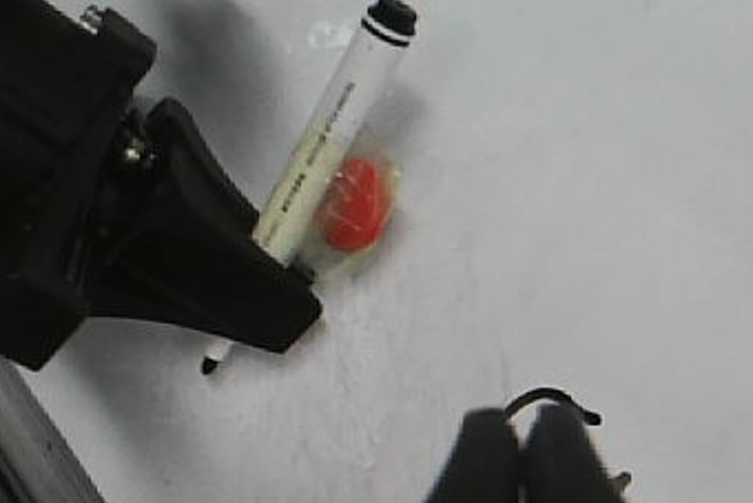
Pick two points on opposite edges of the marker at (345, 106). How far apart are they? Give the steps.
Actual size ≈ 8.4 cm
Endpoints: (268, 251), (401, 3)
Size in pixels = √((401 - 268)² + (251 - 3)²) = 281 px
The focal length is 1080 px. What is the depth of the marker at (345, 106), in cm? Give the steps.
Distance from the camera = focal length × actual size / size in pixels = 1080 × 8.4 / 281 = 32.3 cm
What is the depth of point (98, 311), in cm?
31.2
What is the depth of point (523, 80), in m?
0.341
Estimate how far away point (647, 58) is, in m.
0.327
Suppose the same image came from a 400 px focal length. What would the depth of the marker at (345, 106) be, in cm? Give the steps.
Distance from the camera = focal length × actual size / size in pixels = 400 × 8.4 / 281 = 12.0 cm
